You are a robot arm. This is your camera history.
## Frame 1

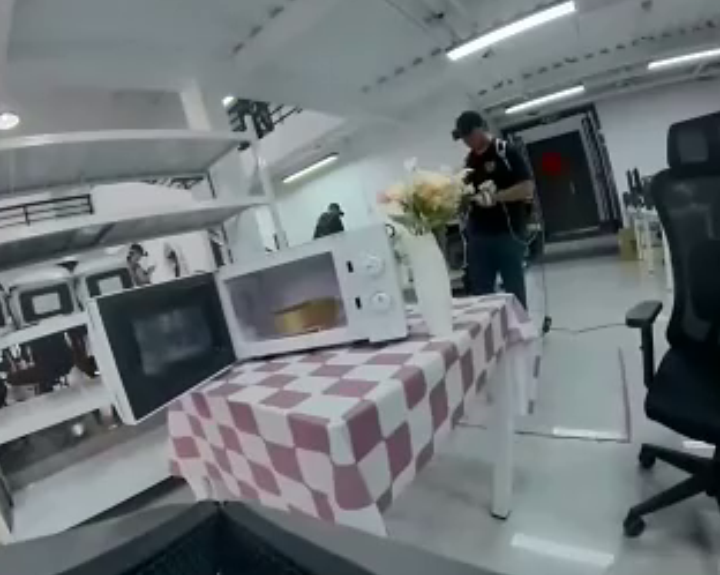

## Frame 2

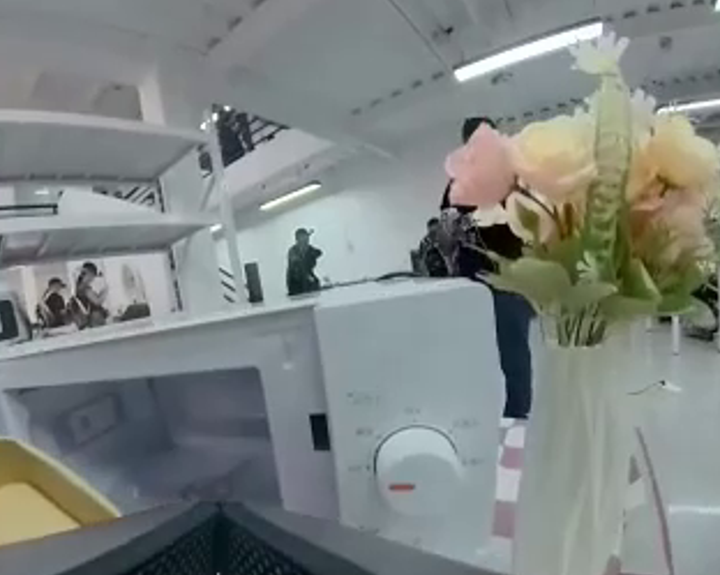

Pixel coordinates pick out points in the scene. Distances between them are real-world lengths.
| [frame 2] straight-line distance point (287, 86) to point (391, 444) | 3.50 m |
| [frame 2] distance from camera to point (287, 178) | 4.80 m |
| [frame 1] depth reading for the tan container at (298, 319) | 0.84 m |
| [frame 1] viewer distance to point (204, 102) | 2.36 m |
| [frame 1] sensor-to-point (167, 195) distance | 4.21 m |
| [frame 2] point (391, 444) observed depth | 0.16 m |
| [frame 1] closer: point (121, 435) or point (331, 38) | point (121, 435) |
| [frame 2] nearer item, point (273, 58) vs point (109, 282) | point (273, 58) |
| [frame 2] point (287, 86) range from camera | 3.03 m |
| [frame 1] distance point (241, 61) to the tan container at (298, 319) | 2.86 m |
